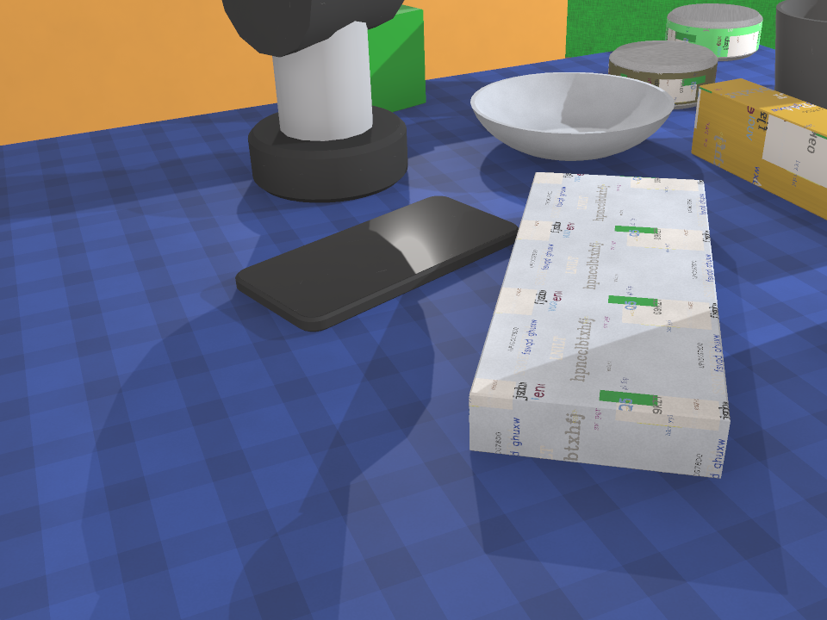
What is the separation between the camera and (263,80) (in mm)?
1101

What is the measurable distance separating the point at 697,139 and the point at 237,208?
31.5 cm

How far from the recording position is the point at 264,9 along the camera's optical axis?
21.74 inches

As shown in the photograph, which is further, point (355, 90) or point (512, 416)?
point (355, 90)

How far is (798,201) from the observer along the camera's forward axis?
0.57 m

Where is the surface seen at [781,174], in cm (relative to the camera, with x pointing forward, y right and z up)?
(57.3, 22.6, 8.3)

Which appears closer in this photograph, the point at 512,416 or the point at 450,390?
the point at 512,416

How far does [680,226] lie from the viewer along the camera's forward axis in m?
0.48

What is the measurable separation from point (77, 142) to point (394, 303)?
0.36m

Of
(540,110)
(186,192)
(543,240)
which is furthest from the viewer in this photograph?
(540,110)

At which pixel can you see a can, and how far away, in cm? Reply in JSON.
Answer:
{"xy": [667, 67], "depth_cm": 71.7}

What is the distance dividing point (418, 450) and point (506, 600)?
84 mm

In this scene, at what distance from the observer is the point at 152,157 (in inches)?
26.88

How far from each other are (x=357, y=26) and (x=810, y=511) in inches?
15.22

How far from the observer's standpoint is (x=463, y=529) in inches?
13.22

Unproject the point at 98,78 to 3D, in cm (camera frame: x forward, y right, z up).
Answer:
(102.9, -34.7, 25.5)

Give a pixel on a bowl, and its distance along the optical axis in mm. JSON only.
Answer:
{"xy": [571, 113], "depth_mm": 709}

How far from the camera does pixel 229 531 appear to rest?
0.34 metres

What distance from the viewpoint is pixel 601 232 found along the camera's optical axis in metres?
0.48
